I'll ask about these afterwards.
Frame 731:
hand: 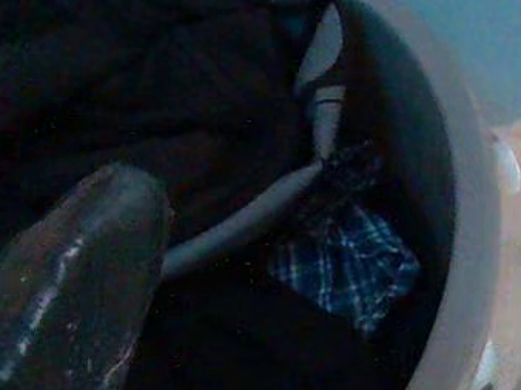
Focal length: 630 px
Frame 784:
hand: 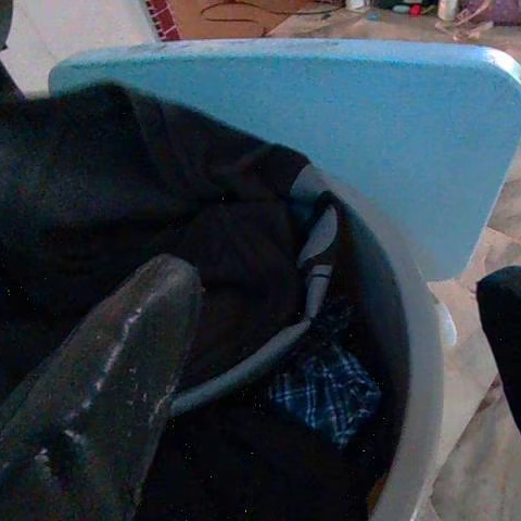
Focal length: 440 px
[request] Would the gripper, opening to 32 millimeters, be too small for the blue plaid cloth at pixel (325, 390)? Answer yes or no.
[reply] Yes.
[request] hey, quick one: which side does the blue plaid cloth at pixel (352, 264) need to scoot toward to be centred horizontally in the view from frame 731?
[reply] Left.
